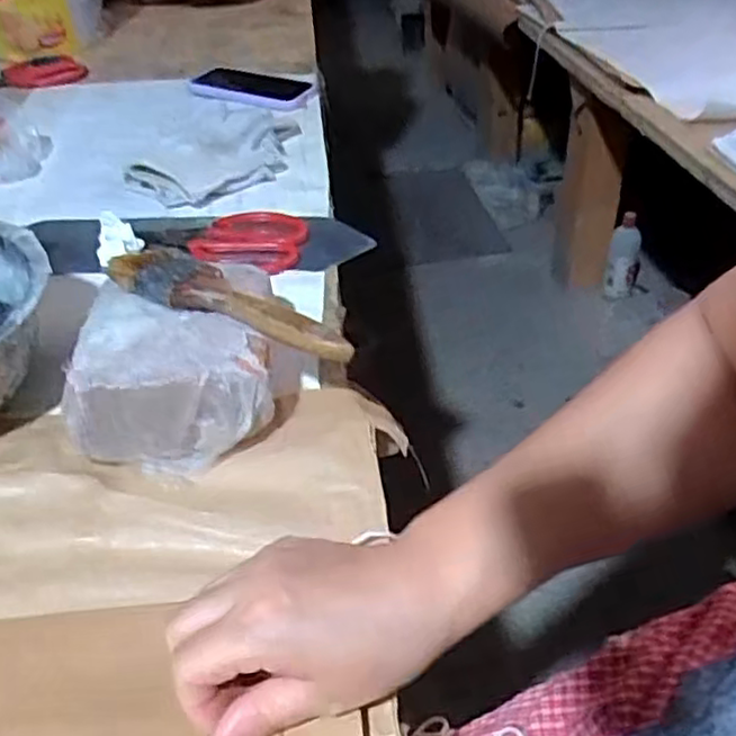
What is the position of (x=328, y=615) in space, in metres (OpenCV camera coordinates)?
(-0.016, 0.096, 0.296)

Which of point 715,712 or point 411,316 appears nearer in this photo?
point 715,712

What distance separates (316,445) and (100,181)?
0.51 m

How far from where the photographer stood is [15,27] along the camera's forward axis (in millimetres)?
1107

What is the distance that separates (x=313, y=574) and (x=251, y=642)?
0.04 meters

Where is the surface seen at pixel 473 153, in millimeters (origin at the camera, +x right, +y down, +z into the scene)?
(304, -618, 2195)

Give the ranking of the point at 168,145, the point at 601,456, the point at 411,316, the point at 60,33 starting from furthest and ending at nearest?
the point at 411,316 > the point at 60,33 > the point at 168,145 > the point at 601,456

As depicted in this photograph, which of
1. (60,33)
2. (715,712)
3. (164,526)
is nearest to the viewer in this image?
(715,712)

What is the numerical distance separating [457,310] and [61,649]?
1588 mm

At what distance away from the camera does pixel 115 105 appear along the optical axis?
3.156 feet

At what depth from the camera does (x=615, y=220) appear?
5.209 feet

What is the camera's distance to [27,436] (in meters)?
0.48

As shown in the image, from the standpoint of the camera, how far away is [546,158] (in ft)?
7.39

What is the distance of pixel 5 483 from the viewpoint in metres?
0.44

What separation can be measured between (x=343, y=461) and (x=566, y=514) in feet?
0.49

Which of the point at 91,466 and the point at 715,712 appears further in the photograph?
the point at 91,466

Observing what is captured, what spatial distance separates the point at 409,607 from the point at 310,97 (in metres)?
0.78

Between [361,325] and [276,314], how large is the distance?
1350 millimetres

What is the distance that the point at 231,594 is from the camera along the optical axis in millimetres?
306

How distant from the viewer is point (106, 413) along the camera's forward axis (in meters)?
0.43

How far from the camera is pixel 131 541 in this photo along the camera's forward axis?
407mm

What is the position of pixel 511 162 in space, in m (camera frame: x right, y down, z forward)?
(0.418, -0.598, 2.217)
